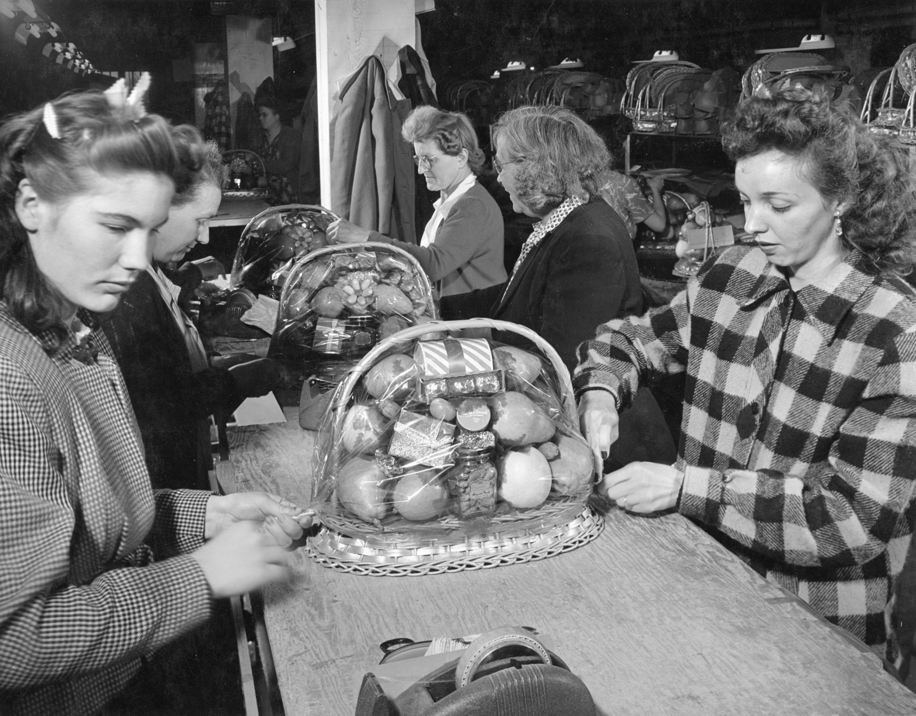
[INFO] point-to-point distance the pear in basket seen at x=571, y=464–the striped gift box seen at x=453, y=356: 0.2 metres.
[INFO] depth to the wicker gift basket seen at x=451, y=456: 1.7 metres.
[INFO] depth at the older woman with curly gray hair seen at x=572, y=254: 2.7 metres.
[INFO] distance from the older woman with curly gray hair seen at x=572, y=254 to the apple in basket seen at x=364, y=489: 1.1 metres.
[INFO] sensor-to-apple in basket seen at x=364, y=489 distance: 1.7 metres.
